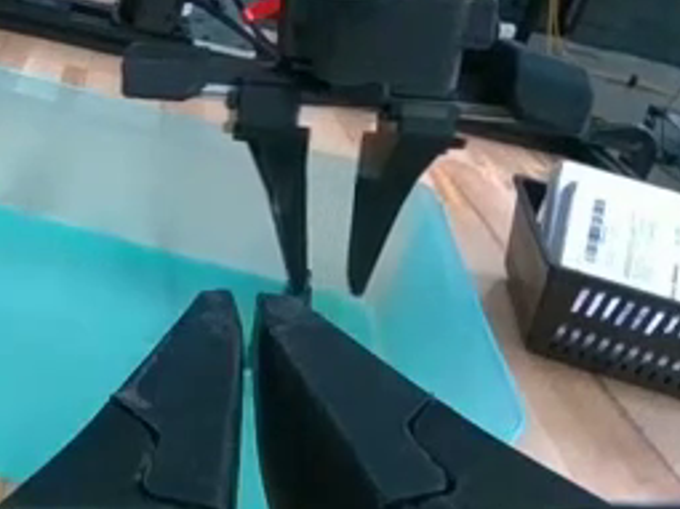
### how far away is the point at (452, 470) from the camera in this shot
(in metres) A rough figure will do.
roughly 0.07 metres

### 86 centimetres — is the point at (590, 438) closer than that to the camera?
yes

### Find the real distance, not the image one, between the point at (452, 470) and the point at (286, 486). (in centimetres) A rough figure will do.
roughly 3 centimetres

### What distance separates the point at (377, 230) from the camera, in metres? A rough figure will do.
roughly 0.36 metres

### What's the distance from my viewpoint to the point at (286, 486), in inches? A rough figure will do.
roughly 4 inches

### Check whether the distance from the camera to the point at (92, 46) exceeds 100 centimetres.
no

